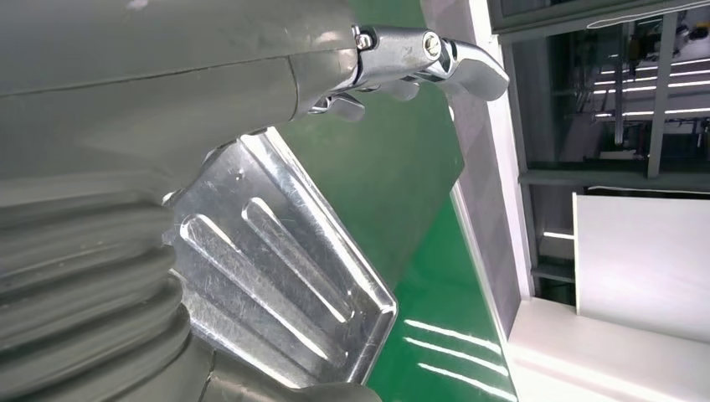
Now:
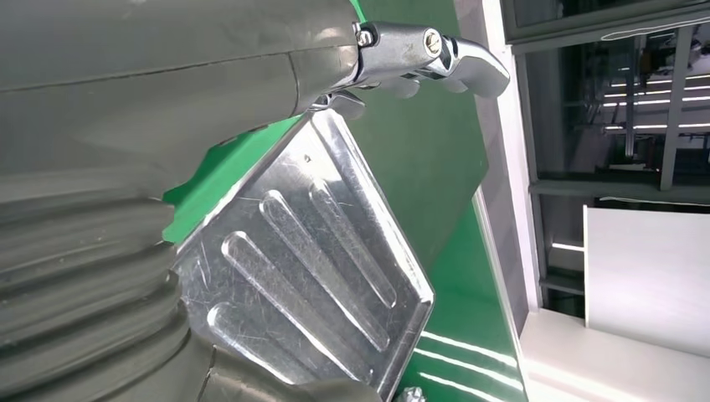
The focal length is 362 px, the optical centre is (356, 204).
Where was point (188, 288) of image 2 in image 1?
hidden
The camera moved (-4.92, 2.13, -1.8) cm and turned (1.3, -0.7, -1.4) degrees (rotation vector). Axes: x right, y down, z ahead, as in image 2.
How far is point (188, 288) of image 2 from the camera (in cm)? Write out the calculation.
Match in image 1: hidden, so can't triangulate
Depth ~ 23.8 cm
